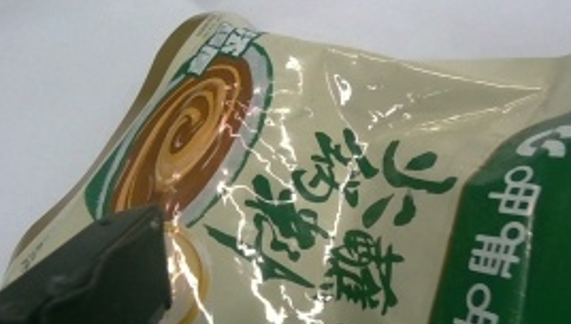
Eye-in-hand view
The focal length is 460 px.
> What depth would a depth sensor at the camera report for point (269, 73)? No need to be exact.
14 centimetres.
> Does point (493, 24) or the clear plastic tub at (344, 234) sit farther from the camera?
I don't see the clear plastic tub anywhere in the frame.
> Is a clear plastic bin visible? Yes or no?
no
> Locate the pouch with one point.
(322, 248)
> depth of point (310, 322)
No need to be exact.
Its depth is about 11 centimetres.
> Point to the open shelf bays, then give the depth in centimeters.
I can't see the open shelf bays here.
